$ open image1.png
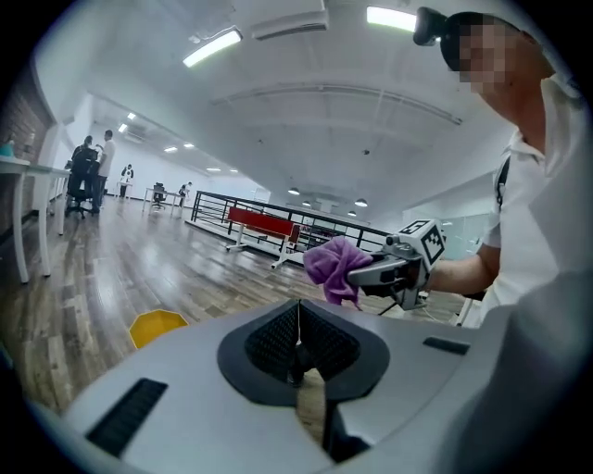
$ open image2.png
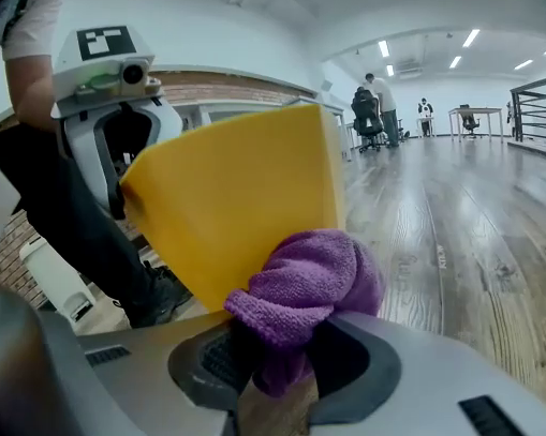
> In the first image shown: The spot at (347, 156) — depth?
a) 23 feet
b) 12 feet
b
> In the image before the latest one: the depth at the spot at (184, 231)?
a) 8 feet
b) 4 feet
a
